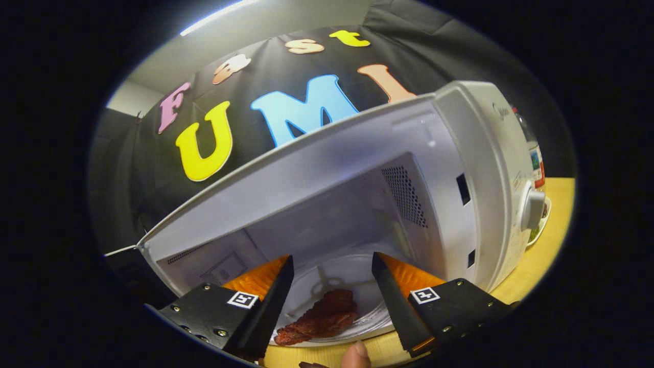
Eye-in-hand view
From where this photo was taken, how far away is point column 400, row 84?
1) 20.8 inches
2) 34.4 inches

1)

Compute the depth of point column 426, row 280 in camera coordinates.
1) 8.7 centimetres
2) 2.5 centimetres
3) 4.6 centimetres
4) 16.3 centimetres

1)

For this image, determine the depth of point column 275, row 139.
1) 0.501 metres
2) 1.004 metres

1)

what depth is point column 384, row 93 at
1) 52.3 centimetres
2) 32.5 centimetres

1)

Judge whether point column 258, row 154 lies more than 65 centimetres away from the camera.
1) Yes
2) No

2)

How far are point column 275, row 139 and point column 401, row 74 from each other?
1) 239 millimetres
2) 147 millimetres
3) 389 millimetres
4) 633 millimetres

4)

